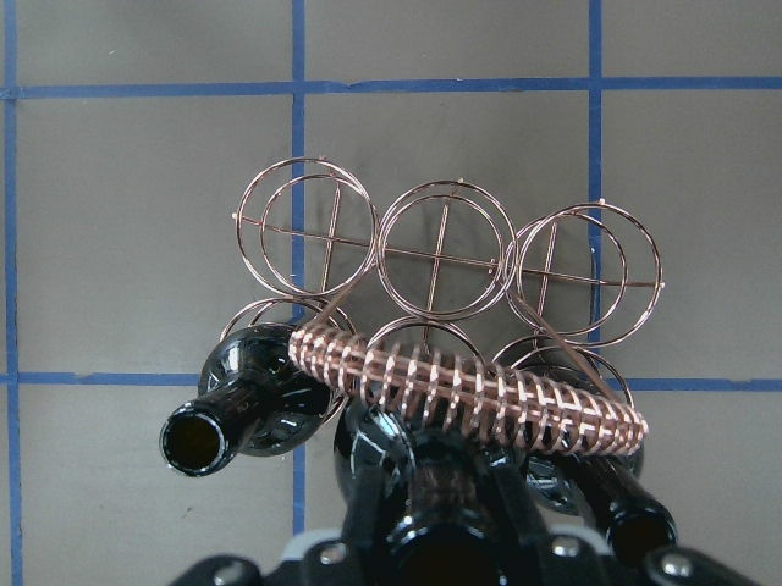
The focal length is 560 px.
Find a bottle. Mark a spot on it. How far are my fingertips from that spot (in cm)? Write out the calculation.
Where the fingertips would meet: pixel (436, 501), depth ≈ 16.0 cm
Bottle: pixel (257, 408), depth ≈ 24.1 cm
Forward = object depth - fingertip depth = 24.1 - 16.0 = 8.1 cm
Right of the fingertips ≈ -7.1 cm
Down from the fingertips ≈ -0.9 cm
Total distance = sqrt(forward^2 + right^2 + down^2) = sqrt(8.1^2 + (-7.1)^2 + (-0.9)^2) = 10.8 cm
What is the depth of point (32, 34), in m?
0.463
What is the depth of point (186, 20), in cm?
45.8
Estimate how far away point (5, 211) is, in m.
0.470
